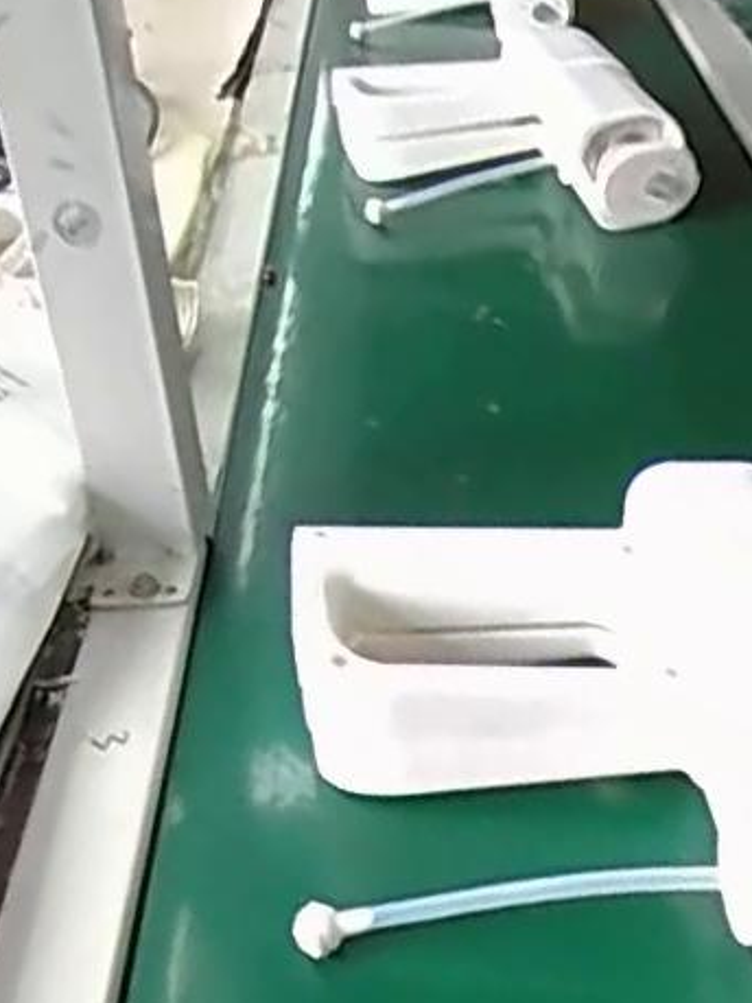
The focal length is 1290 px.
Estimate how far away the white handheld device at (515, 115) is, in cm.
78.0
